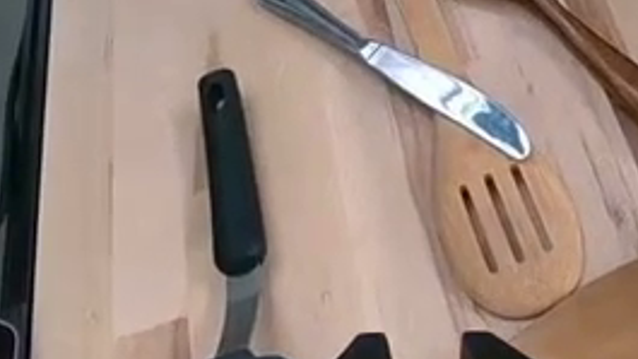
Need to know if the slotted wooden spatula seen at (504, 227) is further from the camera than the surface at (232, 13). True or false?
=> false
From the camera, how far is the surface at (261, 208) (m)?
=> 0.398 m
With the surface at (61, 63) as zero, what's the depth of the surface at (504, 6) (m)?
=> -0.124 m
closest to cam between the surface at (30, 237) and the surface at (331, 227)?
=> the surface at (331, 227)
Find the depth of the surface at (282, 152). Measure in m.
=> 0.412 m
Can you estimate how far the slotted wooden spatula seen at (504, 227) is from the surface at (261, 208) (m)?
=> 0.127 m
